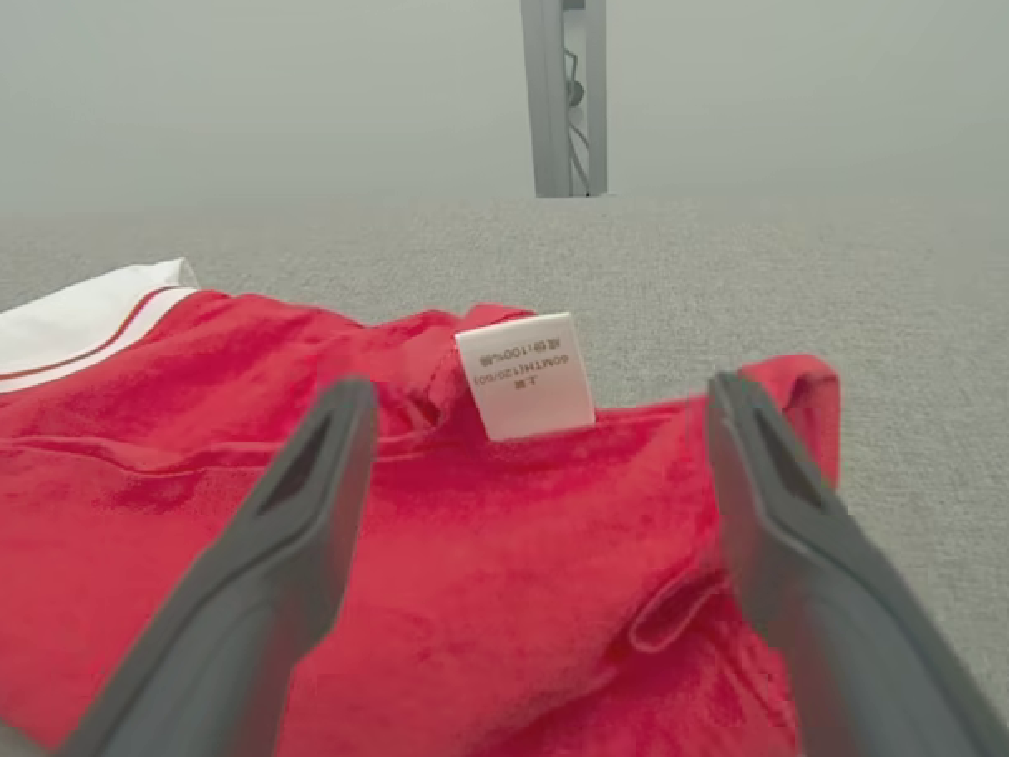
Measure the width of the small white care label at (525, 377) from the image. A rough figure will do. about 1 in
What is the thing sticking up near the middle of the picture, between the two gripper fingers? It is a white tag with printed text on it.
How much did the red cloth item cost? I can't tell the price of the red cloth item from this photo.
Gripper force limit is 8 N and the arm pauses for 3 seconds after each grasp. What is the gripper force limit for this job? The gripper force limit is 8 N.
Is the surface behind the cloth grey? Yes, it is grey.
